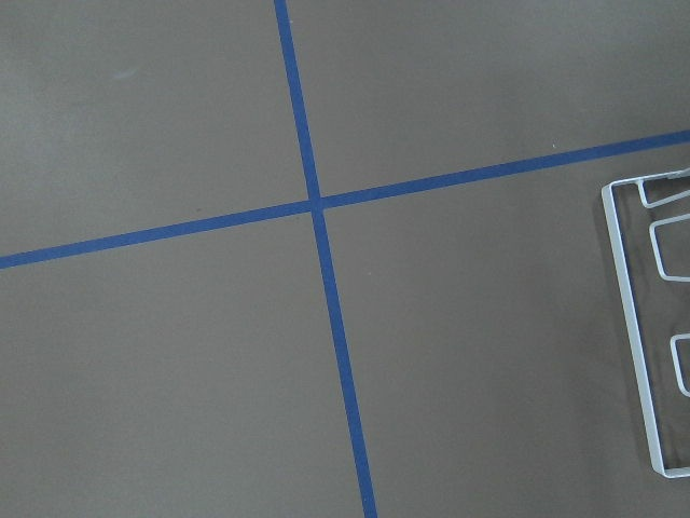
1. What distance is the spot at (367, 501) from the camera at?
That's 39.5 cm.
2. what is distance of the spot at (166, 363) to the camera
Around 41.4 cm.
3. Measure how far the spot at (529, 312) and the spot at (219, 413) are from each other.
About 26.4 cm, straight-line.
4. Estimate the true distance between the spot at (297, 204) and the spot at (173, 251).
approx 11.2 cm
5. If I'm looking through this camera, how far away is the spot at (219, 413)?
Roughly 40.8 cm from the viewpoint.
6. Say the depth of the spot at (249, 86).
43.1 cm, roughly.
